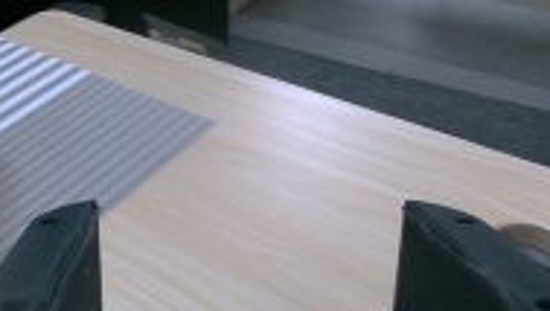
Operator: Pick the nearer of point (426,172) and point (77,106).
Robot: Point (426,172).
Operator: What is the true 3D distance from point (42,210) to point (190,295)?
Robot: 13.9 centimetres.
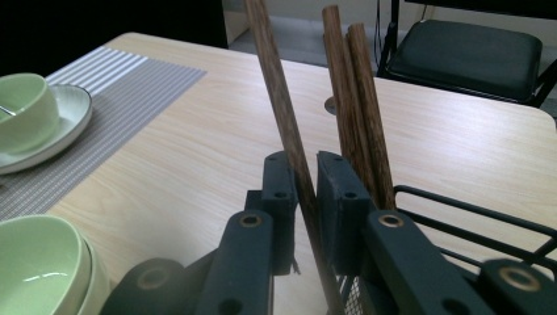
Operator: Pick the nearer of point (309,42) and point (488,185).
Robot: Point (488,185).
Operator: What is the true 3D distance from point (309,42) to point (62,55)?
Robot: 137.2 centimetres.
